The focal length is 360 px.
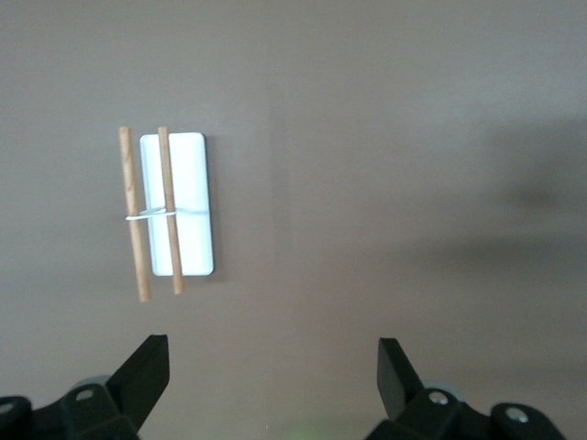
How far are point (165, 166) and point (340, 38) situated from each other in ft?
1.083

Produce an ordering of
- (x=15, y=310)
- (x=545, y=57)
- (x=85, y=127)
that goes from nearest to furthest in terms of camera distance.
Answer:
1. (x=545, y=57)
2. (x=85, y=127)
3. (x=15, y=310)

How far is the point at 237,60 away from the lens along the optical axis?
22.07 inches

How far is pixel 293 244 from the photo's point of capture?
603 mm

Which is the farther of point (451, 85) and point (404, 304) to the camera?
point (404, 304)

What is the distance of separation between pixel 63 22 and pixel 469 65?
0.645 m

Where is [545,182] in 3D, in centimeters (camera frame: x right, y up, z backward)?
(39.9, 6.6, -56.4)

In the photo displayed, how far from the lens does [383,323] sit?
0.616 m

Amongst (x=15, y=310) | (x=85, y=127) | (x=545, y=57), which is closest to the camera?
(x=545, y=57)

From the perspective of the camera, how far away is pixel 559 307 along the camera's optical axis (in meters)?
0.593

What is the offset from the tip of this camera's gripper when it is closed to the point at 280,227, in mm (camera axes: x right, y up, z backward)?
(-17, 56, -435)

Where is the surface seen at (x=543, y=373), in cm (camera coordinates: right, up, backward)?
(42.9, -26.0, -61.2)

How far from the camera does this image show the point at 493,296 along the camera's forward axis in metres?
0.597

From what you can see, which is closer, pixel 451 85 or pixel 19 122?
pixel 451 85

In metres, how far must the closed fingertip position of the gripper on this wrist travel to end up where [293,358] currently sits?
0.505

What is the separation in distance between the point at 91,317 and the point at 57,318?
0.066m

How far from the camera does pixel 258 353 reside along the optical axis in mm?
638

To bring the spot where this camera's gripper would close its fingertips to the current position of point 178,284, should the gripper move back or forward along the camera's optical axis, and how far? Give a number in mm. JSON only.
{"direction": "forward", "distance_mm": 353}

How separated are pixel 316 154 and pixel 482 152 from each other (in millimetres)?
264

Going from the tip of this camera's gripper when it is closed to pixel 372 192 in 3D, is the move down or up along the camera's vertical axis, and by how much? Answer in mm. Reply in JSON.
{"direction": "up", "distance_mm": 113}

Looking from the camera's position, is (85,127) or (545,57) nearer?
(545,57)

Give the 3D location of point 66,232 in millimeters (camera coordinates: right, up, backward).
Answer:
(-406, -15, -622)

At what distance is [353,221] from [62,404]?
0.520m

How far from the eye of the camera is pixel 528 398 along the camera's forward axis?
0.619 meters

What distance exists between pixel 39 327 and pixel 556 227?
923 mm

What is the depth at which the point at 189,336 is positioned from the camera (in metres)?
0.641

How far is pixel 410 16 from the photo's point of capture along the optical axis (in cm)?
53.7
